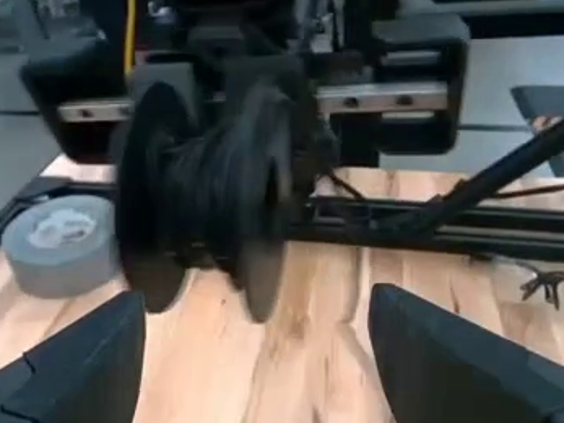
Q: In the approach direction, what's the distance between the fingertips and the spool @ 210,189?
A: around 1.5 inches
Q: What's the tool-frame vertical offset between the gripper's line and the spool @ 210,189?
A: up 0.6 inches
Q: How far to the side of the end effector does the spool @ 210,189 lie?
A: left 0.5 inches
